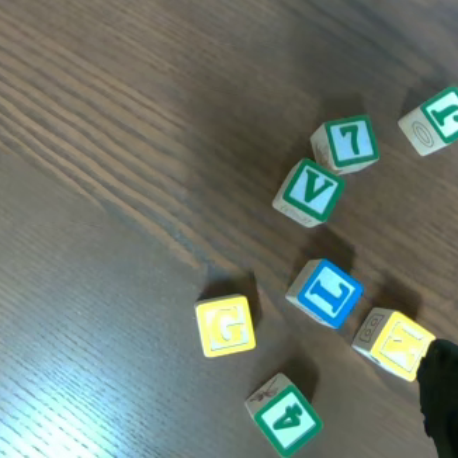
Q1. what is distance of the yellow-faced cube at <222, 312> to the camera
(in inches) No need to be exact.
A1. 10

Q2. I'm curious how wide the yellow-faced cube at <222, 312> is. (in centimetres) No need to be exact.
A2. 3

